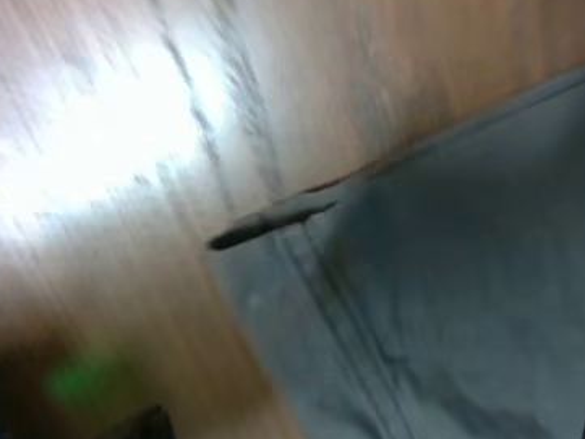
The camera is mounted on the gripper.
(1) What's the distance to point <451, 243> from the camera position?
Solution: Estimated at 0.155m.
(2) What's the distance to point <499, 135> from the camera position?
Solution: Estimated at 0.143m.
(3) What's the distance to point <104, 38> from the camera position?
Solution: Estimated at 0.153m.
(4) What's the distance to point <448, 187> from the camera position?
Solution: Estimated at 0.150m.
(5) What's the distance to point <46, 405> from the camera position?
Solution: Estimated at 0.199m.
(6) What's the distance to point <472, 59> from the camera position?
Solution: Estimated at 0.137m.
